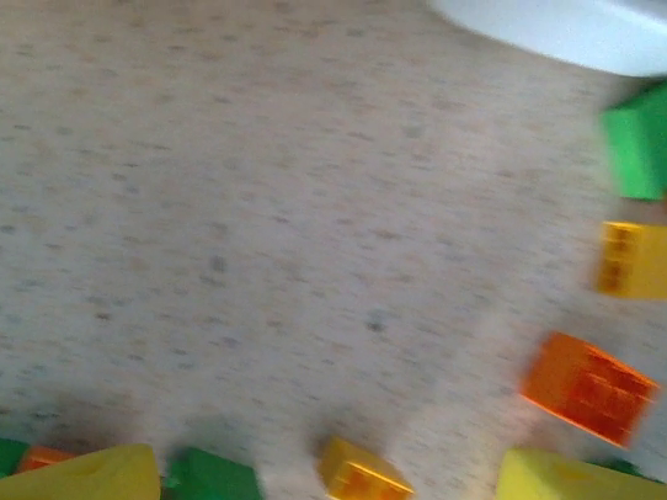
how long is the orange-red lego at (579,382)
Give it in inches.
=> Around 2.0 inches, longest side.
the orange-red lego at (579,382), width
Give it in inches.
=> Maybe 1.2 inches.
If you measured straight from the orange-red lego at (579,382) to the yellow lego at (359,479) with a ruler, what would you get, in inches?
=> That's roughly 3.9 inches.
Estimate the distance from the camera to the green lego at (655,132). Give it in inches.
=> About 7.3 inches from the camera.
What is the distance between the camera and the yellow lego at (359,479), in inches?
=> Estimated at 6.8 inches.
